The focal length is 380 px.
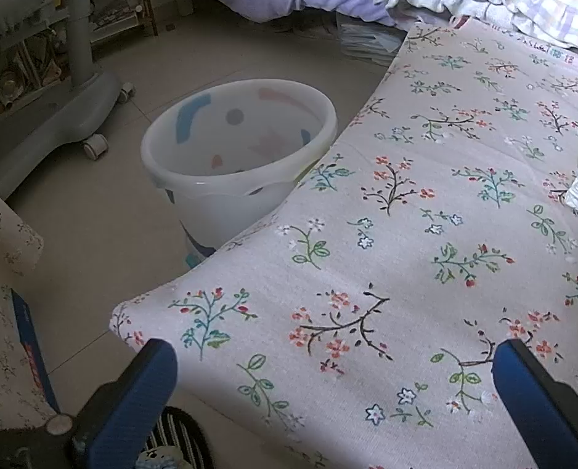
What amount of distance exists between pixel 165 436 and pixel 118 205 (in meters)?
0.497

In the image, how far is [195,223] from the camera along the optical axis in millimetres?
340

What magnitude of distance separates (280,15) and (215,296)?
3.447ft

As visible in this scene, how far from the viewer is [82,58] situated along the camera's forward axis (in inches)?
34.42

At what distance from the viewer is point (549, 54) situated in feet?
1.313

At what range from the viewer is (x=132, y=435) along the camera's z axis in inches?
3.04

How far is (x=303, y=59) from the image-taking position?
3.610 ft

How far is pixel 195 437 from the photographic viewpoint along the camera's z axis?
0.424 metres

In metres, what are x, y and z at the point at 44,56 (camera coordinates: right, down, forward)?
(-1.036, -0.723, 1.200)

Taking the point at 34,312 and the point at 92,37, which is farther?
the point at 92,37

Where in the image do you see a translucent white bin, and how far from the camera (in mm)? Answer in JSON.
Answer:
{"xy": [239, 152], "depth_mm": 457}

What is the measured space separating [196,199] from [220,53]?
1093 millimetres

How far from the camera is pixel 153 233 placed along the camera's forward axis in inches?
26.78

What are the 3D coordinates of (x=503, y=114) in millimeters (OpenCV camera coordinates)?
(202, -117, 308)

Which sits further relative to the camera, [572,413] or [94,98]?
[94,98]

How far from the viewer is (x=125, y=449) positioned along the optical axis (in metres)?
0.073

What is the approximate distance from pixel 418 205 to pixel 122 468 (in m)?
0.225

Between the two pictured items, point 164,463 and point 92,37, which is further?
point 92,37
